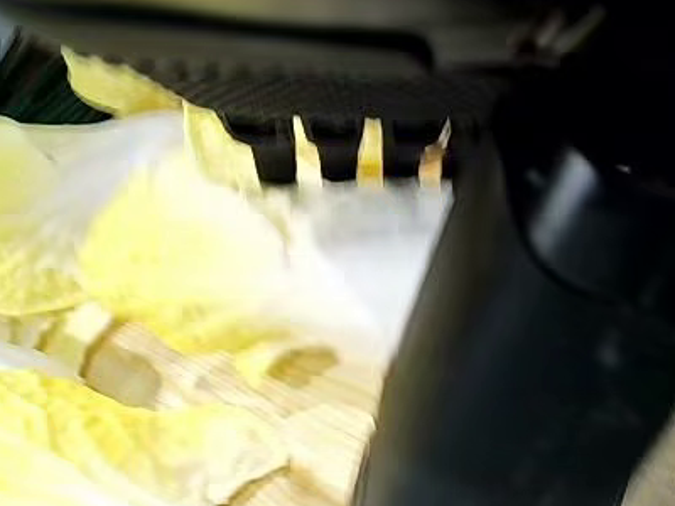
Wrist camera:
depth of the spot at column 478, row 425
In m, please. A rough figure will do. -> The spot at column 478, row 425 sits about 0.06m away.
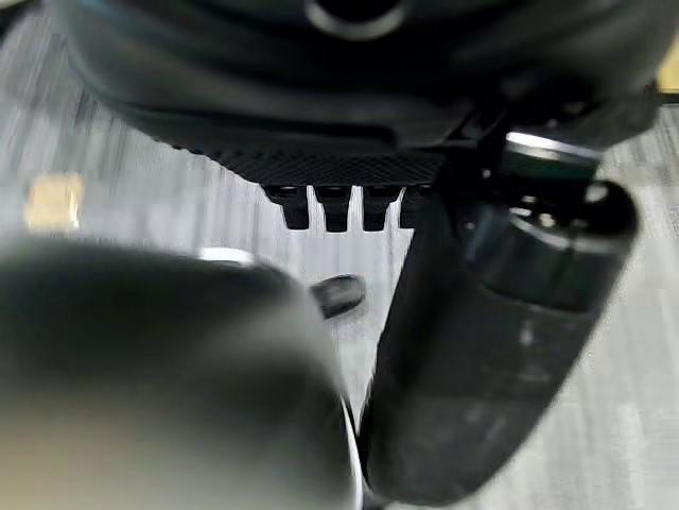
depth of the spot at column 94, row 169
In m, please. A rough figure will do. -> The spot at column 94, row 169 sits about 0.71m away.
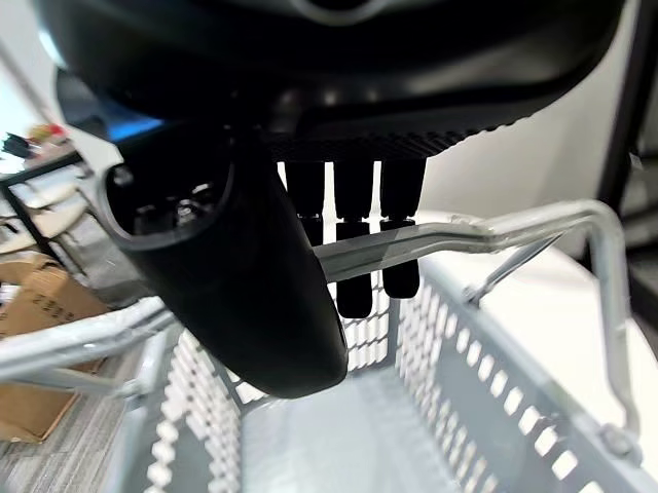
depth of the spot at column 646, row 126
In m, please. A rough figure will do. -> The spot at column 646, row 126 sits about 0.71m away.
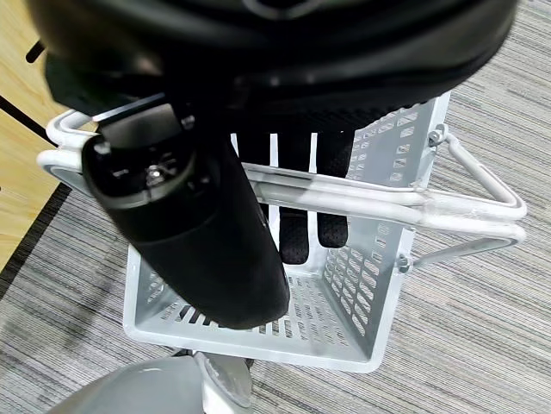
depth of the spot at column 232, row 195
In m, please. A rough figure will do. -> The spot at column 232, row 195 sits about 0.07m away.
